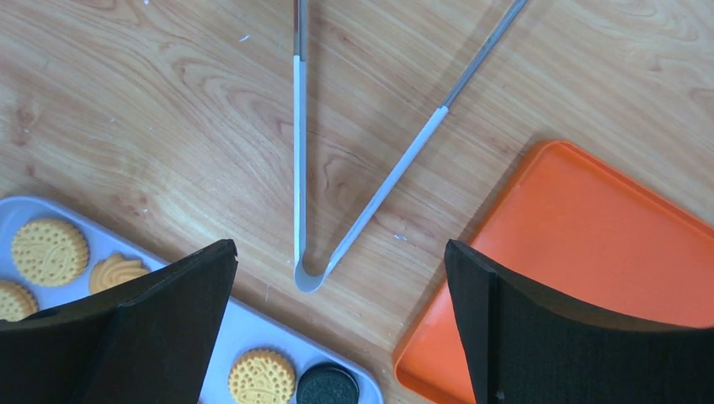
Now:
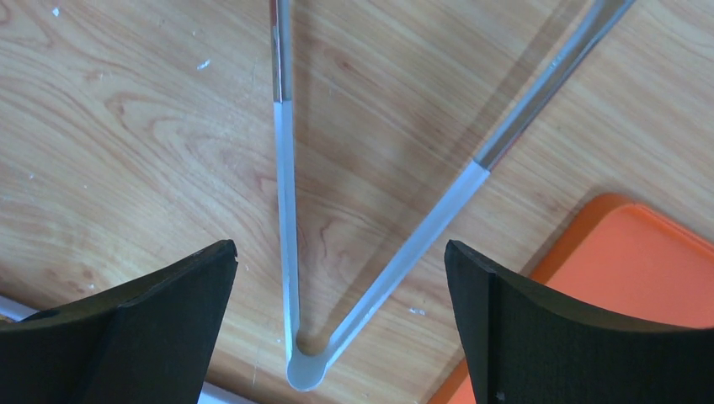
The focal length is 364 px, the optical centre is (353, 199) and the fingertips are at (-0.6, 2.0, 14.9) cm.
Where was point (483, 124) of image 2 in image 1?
[446, 83]
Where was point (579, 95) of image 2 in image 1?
[517, 62]
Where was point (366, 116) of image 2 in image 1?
[360, 76]
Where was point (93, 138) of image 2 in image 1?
[160, 91]
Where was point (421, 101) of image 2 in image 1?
[400, 66]
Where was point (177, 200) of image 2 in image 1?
[217, 140]
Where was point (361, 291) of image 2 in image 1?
[354, 218]
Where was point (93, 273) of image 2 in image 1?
[147, 199]
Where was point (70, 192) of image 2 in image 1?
[138, 132]
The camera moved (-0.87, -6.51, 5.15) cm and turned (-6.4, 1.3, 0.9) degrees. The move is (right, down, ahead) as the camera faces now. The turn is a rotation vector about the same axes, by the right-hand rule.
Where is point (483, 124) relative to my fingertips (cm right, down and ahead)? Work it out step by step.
In image 1: (446, 83)
Lens distortion: small
With the camera's turn undone = (446, 83) rotated by (6.4, -1.3, -0.9) degrees = (439, 36)
Disparity in y = 36 - 124 = -88 px
Pixels from centre = 36 - 199 = -163 px
Depth = (focal length * move down - pixels from centre * move ahead) / disparity = (364 * (-6.51) - (-163) * 5.15) / (-88) = (-2369.64 - (-839.45)) / (-88) = -1530.19 / (-88) = 17.4 cm
Right of the camera = (x - centre x) * depth / focal length = (483 - 353) * 17.4 / 364 = 6.2 cm
Down from the camera = (y - centre y) * depth / focal length = (124 - 199) * 17.4 / 364 = -3.6 cm
From the fingertips = (right, down, depth) - fingertips = (6.2, -3.6, 17.4) - (-0.6, 2.0, 14.9) = (6.8, -5.6, 2.5) cm
If I closed now, would that point be between the fingertips? no
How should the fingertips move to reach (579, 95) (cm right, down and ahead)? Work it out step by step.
In image 1: (517, 62)
Lens distortion: small
With the camera's turn undone = (517, 62) rotated by (6.4, -1.3, -0.9) degrees = (513, 12)
Disparity in y = 12 - 95 = -83 px
Pixels from centre = 12 - 199 = -187 px
Depth = (focal length * move down - pixels from centre * move ahead) / disparity = (364 * (-6.51) - (-187) * 5.15) / (-83) = (-2369.64 - (-963.05)) / (-83) = -1406.59 / (-83) = 16.9 cm
Right of the camera ≈ 10.6 cm
Down from the camera ≈ -4.9 cm
From the fingertips = (right, down, depth) - fingertips = (10.6, -4.9, 16.9) - (-0.6, 2.0, 14.9) = (11.2, -6.9, 2.0) cm
If I closed now, would that point be between the fingertips? no
